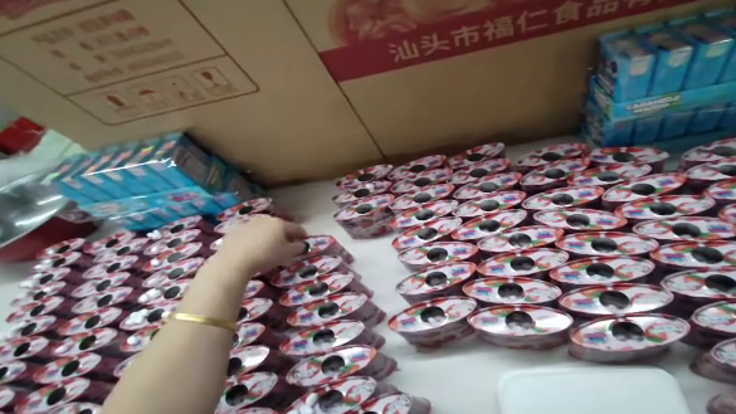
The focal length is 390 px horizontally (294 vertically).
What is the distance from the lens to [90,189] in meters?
0.605

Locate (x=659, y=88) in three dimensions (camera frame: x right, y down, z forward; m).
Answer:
(0.319, -0.171, 0.403)

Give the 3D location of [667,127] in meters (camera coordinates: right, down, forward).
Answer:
(0.378, -0.132, 0.462)

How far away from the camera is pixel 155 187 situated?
1.955ft

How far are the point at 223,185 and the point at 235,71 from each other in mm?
228

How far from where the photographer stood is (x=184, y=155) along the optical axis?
0.571 m

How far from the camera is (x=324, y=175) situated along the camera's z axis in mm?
709

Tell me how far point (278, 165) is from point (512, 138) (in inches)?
15.02

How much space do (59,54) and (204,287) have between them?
38.1 cm

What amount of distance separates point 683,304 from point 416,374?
270mm

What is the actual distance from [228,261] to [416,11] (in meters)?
0.378

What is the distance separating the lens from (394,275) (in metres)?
0.515

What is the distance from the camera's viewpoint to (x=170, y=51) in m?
0.465

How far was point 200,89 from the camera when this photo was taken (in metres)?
0.515

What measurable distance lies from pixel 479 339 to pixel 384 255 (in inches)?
7.86

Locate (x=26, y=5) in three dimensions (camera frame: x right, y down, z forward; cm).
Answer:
(-31.8, -25.1, 41.4)

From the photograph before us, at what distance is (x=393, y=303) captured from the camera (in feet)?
1.584

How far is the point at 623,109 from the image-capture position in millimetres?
429
